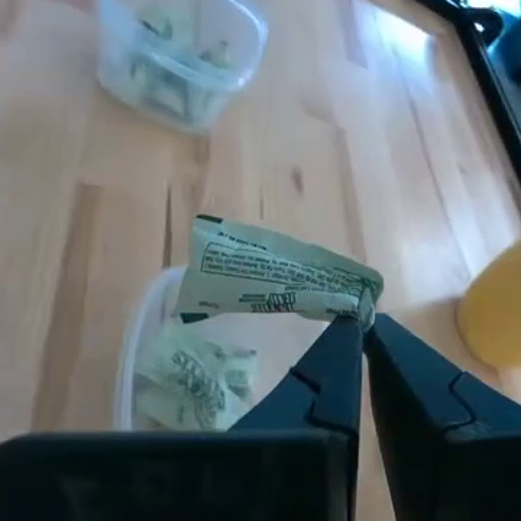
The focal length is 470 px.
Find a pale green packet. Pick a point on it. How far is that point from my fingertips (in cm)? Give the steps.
Where the fingertips would meet: pixel (375, 338), depth ≈ 10.9 cm
Pale green packet: pixel (259, 272), depth ≈ 11.5 cm
Ahead = object depth − fingertip depth = 11.5 − 10.9 = 0.6 cm
Right of the fingertips ≈ -2.7 cm
Down from the fingertips ≈ -1.5 cm
Total distance = √(ahead² + right² + down²) = √(0.6² + (-2.7)² + (-1.5)²) = 3.1 cm
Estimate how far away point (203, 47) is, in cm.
26.2
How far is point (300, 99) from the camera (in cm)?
36.1
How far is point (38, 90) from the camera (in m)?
0.242
